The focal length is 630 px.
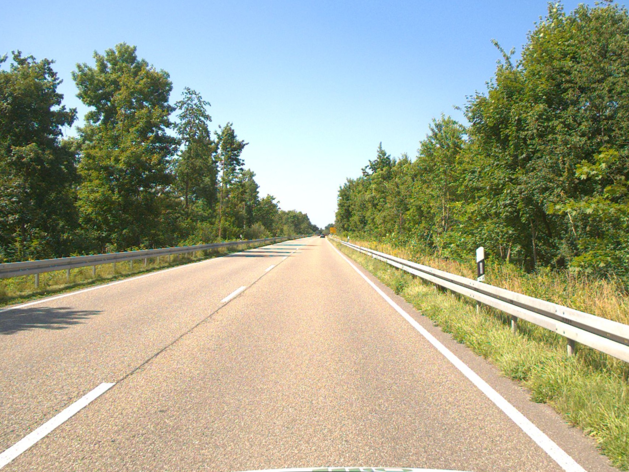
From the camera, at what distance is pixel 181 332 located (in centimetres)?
983

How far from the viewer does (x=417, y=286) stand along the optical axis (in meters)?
15.0

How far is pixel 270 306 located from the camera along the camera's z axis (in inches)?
527

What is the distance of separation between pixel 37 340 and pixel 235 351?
2946 mm

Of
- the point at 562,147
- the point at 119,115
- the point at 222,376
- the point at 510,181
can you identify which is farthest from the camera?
the point at 119,115

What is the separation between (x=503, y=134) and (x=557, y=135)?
2.50 m

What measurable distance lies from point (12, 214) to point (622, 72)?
71.6ft

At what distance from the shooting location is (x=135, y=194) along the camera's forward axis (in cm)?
4033

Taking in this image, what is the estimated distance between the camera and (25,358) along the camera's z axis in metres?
7.81

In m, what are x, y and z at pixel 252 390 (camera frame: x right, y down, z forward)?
(-0.60, 1.44, 6.22)

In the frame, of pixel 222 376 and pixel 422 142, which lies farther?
pixel 422 142

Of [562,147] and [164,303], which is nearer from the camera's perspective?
[164,303]

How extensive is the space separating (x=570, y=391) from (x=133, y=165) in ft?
118

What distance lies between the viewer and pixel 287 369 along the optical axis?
7.23 m

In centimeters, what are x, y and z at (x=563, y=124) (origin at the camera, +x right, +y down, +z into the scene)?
(819, -347, 2063)

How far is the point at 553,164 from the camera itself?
19.2 metres

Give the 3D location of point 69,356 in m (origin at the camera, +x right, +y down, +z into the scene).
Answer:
(-3.03, 1.42, 7.92)

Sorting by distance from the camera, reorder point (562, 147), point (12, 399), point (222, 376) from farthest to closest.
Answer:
point (562, 147)
point (222, 376)
point (12, 399)

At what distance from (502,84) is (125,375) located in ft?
61.3

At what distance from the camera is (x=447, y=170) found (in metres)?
31.4

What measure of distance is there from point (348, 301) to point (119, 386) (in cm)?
847

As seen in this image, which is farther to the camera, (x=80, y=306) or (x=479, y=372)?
(x=80, y=306)

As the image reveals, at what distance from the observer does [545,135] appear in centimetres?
2093
